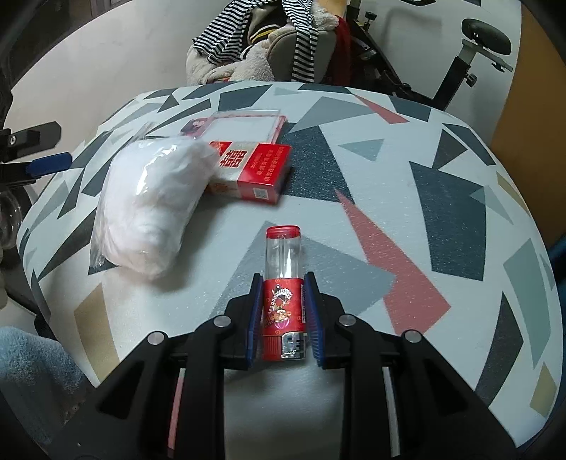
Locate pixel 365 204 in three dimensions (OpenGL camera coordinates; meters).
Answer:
(0.071, 0.019, -0.179)

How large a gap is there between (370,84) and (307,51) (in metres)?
0.46

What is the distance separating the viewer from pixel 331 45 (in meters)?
0.56

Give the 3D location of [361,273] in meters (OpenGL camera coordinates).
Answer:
(0.054, -0.032, -0.142)

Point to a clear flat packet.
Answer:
[241, 124]

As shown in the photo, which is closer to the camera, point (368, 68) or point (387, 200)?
point (387, 200)

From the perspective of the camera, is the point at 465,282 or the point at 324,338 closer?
the point at 324,338

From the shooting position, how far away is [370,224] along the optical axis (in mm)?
166

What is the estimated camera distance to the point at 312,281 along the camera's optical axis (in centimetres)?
11.0

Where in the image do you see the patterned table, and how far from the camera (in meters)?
(407,219), 0.166 meters

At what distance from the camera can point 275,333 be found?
105 mm

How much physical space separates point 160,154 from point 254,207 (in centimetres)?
8.9

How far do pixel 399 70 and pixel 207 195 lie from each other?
4.043 feet

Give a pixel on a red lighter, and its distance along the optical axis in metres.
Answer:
(283, 308), 0.111 metres

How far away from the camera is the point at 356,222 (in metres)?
0.17

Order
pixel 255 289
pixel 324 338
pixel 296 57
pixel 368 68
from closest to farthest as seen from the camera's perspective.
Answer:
pixel 324 338
pixel 255 289
pixel 296 57
pixel 368 68

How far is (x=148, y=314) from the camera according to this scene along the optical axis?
0.13m

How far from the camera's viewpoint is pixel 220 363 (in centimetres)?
6.2

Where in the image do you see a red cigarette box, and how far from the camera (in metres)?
[253, 170], 0.175 metres

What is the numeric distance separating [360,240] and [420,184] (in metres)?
0.11

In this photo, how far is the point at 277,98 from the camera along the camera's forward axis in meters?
0.34
